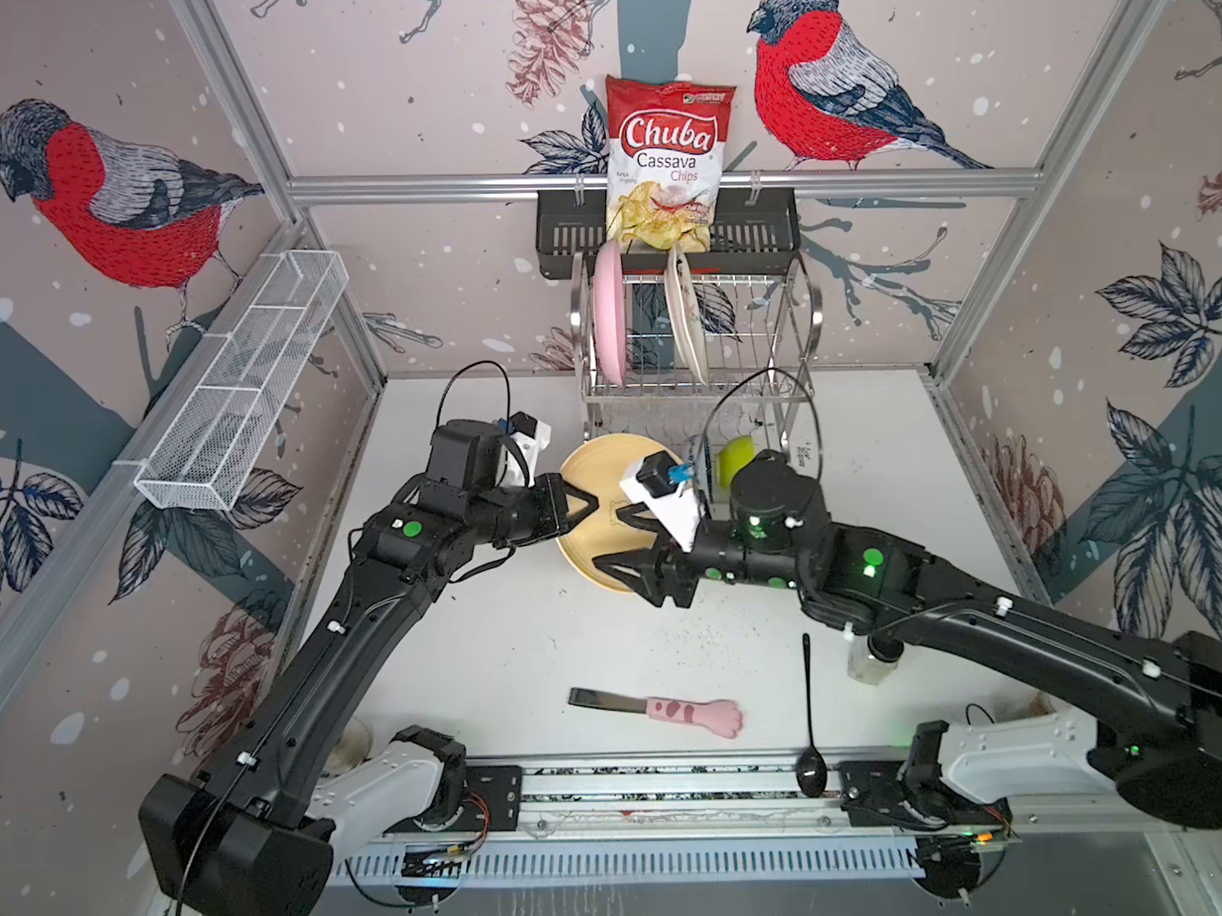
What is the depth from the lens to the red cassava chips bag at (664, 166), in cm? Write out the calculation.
Edges: (606, 161), (722, 172)
Real span: about 16.9 cm
Span in the image = sqrt((722 - 606)^2 + (172 - 161)^2) = 117 px
Focal length: about 590 px
Depth = focal length * real span / span in the image = 590 * 16.9 / 117 = 85.2 cm
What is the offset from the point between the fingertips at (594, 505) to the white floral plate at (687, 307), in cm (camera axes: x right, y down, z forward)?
13.0, -27.4, 15.6
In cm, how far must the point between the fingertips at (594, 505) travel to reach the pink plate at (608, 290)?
26.2
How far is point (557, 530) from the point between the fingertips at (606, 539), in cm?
5.2
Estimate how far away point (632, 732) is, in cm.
80.7
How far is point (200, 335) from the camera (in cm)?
78.4
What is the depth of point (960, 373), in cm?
124.0
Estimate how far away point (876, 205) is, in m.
1.007
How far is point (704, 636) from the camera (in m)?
0.884
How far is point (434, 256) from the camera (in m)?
1.079
